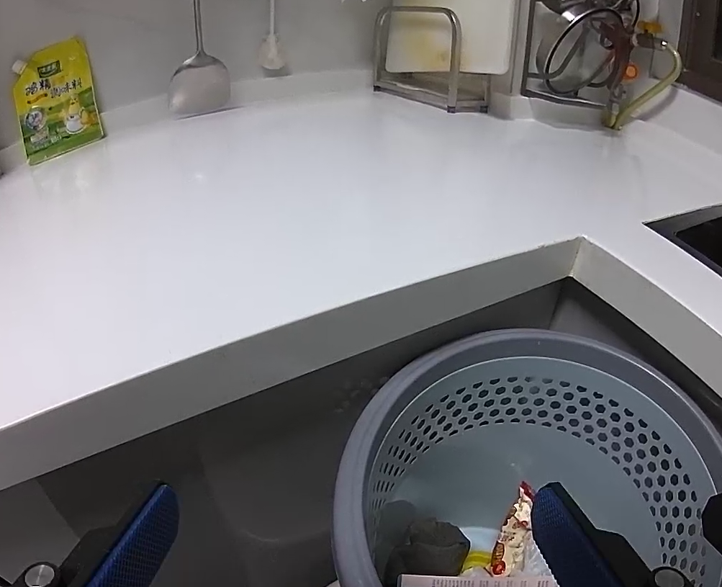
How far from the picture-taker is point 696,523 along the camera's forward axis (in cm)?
21.1

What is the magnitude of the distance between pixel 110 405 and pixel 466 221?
9.68 inches

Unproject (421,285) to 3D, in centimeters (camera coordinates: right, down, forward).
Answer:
(3.2, -0.5, 23.6)

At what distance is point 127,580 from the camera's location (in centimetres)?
6.6

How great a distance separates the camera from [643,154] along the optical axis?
59.6cm

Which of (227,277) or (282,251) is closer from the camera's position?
(227,277)

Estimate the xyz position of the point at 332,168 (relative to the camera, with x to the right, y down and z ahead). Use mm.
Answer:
(-24, -112, 382)

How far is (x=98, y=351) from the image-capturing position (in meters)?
0.182

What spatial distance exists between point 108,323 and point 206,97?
521 millimetres

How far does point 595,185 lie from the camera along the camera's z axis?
1.335ft

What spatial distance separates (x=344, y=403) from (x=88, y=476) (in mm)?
163

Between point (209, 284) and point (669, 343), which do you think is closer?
point (209, 284)

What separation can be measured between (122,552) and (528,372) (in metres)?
0.302

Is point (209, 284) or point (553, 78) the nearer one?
point (209, 284)

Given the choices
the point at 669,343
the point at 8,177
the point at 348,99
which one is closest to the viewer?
the point at 669,343

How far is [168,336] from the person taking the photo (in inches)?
7.54

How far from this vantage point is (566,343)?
296mm

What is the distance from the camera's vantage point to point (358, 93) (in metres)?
0.747

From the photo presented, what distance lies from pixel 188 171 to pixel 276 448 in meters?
0.276

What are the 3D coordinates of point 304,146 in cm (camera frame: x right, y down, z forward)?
(-5.7, -15.5, 44.2)

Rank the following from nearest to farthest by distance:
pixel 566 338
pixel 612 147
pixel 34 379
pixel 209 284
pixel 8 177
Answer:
1. pixel 34 379
2. pixel 209 284
3. pixel 566 338
4. pixel 8 177
5. pixel 612 147

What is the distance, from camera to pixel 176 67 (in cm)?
59.4

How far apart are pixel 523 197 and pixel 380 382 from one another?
19.9 centimetres
